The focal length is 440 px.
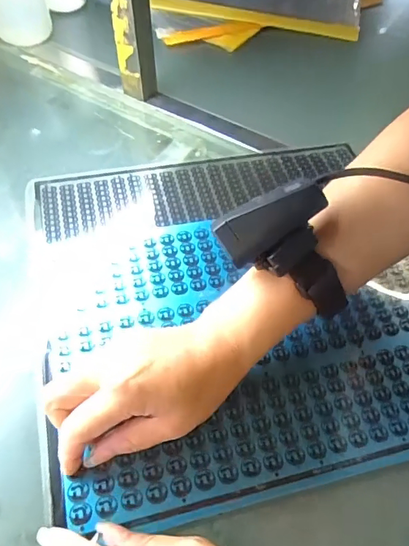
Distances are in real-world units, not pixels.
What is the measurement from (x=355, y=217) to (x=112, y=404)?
0.193m

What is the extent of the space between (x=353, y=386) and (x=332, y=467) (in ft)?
0.221

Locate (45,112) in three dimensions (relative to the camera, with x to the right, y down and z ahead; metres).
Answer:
(-0.179, -0.178, 0.541)

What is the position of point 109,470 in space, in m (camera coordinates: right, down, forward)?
(-0.065, 0.137, 0.295)

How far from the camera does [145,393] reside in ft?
0.857

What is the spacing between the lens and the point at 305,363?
34.9cm

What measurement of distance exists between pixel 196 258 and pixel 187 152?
0.152 metres

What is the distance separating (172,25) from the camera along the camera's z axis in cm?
66.7

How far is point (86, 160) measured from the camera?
0.491 metres

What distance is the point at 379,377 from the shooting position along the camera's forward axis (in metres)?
0.340

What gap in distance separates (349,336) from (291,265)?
0.402ft

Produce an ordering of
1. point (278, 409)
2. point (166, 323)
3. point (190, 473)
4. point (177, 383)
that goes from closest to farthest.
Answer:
1. point (177, 383)
2. point (190, 473)
3. point (278, 409)
4. point (166, 323)

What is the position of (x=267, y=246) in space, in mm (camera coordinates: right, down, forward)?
(40, -15, 274)

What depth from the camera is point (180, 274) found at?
1.302 feet

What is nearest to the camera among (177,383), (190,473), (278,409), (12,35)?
(177,383)

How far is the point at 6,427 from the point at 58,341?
73 mm

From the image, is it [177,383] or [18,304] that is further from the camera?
[18,304]

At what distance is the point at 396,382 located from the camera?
0.338 m

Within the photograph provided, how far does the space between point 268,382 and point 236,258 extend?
117mm

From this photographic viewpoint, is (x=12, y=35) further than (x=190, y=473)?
Yes

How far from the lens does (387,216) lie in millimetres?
290

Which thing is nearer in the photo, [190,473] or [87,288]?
[190,473]

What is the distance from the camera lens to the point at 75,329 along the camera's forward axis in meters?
0.363
